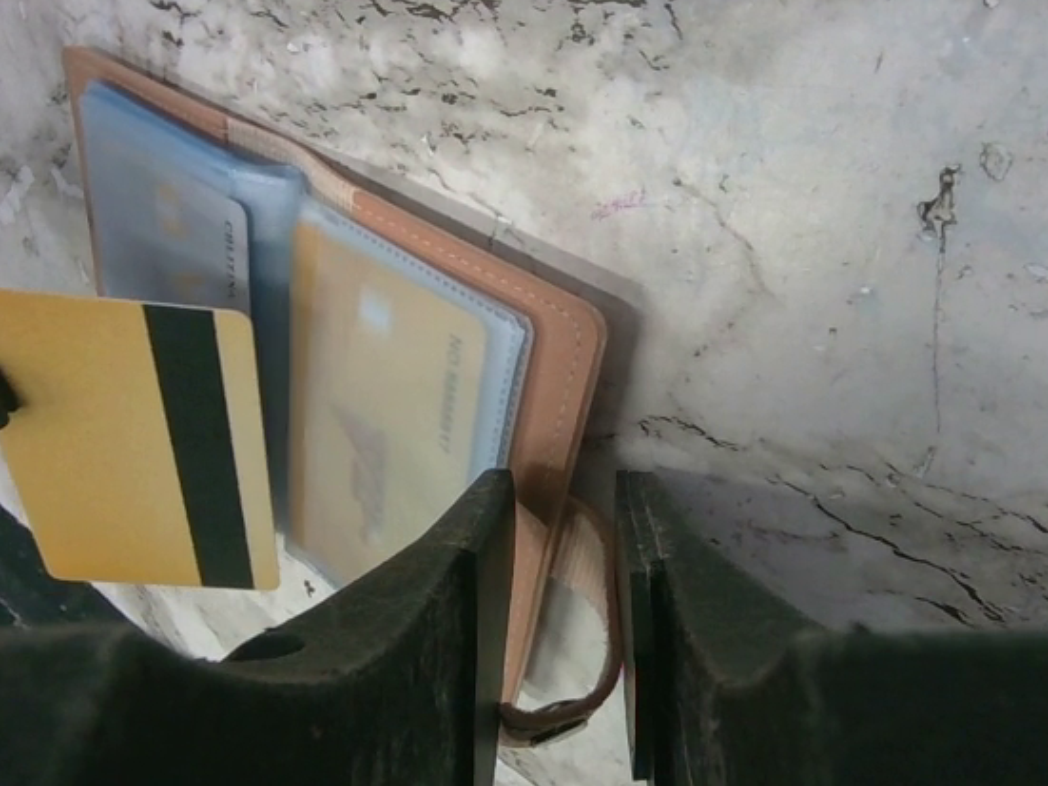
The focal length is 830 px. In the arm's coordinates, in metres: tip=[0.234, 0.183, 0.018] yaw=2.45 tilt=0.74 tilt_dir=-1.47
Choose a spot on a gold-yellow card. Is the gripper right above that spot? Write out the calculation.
Gold-yellow card: pixel (134, 434)
Spot straight below the gripper: (577, 479)
Offset right in the image: about -0.090 m
Offset up in the image: about -0.001 m
Image right, in the arm's axes = (cos(yaw), sin(yaw)) = (cos(2.45), sin(2.45)) = (-0.770, 0.638)
Image up, in the arm's axes = (-sin(yaw), cos(yaw)) = (-0.638, -0.770)
Move = offset right * image right + offset up * image up = -0.090 * (-0.770, 0.638) + (-0.001) * (-0.638, -0.770) = (0.070, -0.057) m
New position = tip + move = (0.234, 0.183) + (0.070, -0.057) = (0.304, 0.126) m
Length of the move = sqrt(0.070^2 + (-0.057)^2) = 0.090 m
Lined up (within 0.02 m)? 0.090 >= 0.02, so no
